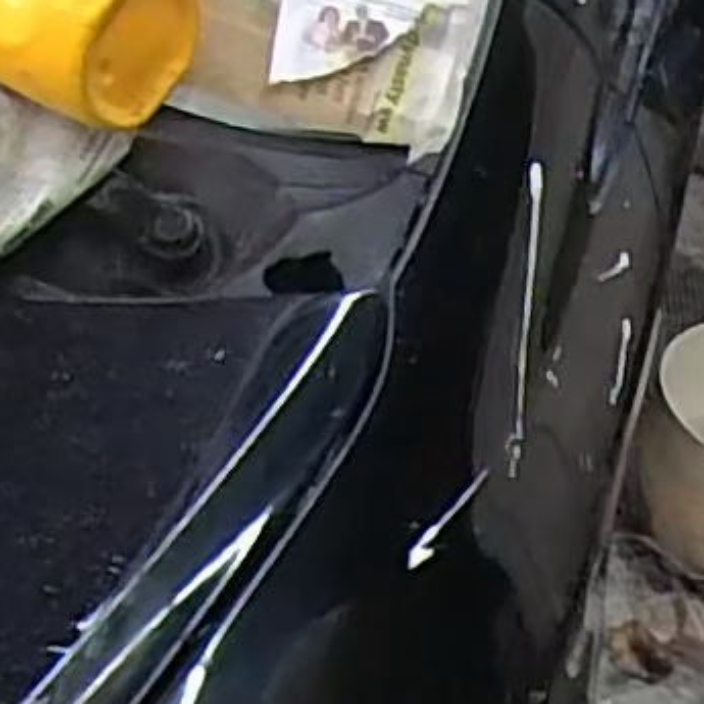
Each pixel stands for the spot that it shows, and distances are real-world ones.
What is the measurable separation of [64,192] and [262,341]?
107 millimetres

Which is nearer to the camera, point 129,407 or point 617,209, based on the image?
point 129,407

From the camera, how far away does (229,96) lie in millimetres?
605

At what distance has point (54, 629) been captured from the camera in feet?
1.455

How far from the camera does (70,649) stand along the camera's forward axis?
44.0cm

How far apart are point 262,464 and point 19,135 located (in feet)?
0.600

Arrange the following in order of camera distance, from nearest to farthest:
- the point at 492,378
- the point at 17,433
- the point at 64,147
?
the point at 17,433 → the point at 64,147 → the point at 492,378

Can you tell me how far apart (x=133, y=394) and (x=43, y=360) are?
0.040 metres

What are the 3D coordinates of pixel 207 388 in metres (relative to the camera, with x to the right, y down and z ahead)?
(-0.062, 0.015, 0.508)

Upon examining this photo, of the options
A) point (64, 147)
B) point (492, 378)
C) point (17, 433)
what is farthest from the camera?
point (492, 378)

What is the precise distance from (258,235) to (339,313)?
0.224 ft

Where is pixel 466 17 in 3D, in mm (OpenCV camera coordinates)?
(62, -180, 630)

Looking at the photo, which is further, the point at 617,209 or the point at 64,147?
the point at 617,209

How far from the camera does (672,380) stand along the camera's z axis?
5.722 feet

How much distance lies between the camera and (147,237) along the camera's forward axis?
21.84 inches

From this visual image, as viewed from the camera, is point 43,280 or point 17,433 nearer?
point 17,433

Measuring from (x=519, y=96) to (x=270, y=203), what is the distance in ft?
0.516

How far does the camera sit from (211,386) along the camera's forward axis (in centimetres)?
50.9

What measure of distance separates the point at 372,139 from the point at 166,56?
0.414ft

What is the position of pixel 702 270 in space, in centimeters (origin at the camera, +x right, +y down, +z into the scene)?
(69.3, -16.1, 233.0)

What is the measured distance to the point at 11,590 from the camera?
44.8 cm

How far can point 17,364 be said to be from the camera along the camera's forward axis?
1.615 feet

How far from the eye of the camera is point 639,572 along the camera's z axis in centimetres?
170.4
